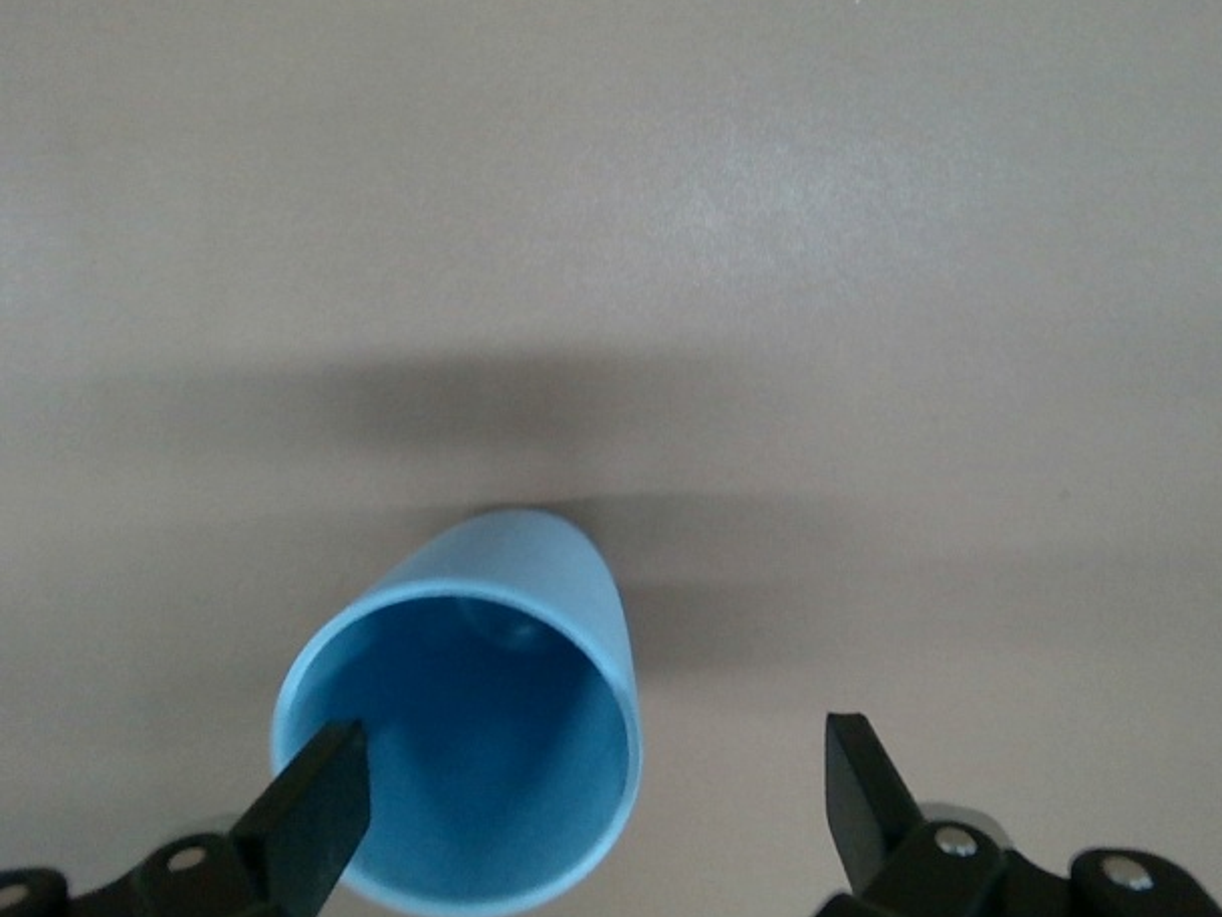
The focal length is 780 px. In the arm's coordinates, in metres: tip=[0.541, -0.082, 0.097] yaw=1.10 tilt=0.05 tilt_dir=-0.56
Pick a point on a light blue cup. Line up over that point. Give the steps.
Light blue cup: at (485, 670)
Going straight down, the gripper lands at: (611, 601)
Offset right in the picture ≈ -0.041 m
Offset up in the picture ≈ -0.024 m
Picture right, in the arm's axes = (cos(yaw), sin(yaw)) = (cos(1.10), sin(1.10)) = (0.454, 0.891)
Picture up, in the arm's axes = (-sin(yaw), cos(yaw)) = (-0.891, 0.454)
Move = offset right · picture right + offset up · picture up = -0.041 · (0.454, 0.891) + (-0.024) · (-0.891, 0.454) = (0.003, -0.047) m
Target = tip + move = (0.541, -0.082) + (0.003, -0.047) = (0.544, -0.129) m
Distance to move = √(0.003² + (-0.047)²) = 0.047 m
Lined up to begin with (within 0.02 m)? 0.047 ≥ 0.02, so no
